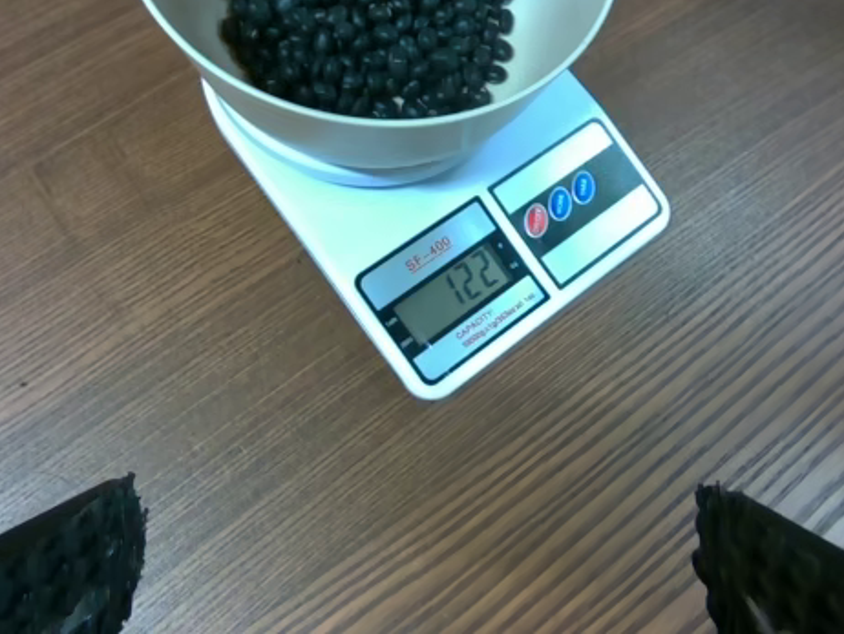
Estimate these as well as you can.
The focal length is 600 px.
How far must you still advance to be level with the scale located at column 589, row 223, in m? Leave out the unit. 0.189
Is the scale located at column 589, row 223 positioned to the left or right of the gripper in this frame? right
